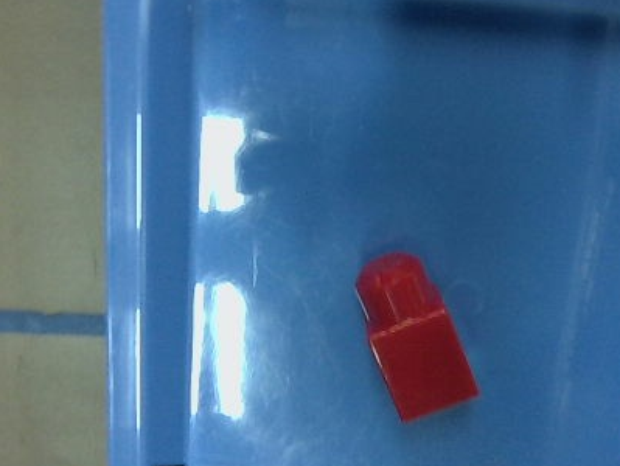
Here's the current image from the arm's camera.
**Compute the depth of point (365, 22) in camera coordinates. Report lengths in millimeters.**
Point (365, 22) sits about 274 mm away.

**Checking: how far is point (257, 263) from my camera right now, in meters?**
It's 0.297 m away.

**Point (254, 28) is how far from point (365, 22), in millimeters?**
Just about 43 mm.

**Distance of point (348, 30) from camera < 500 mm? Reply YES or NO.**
YES

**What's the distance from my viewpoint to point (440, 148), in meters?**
Looks like 0.287 m.

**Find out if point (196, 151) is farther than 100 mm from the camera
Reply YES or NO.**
YES

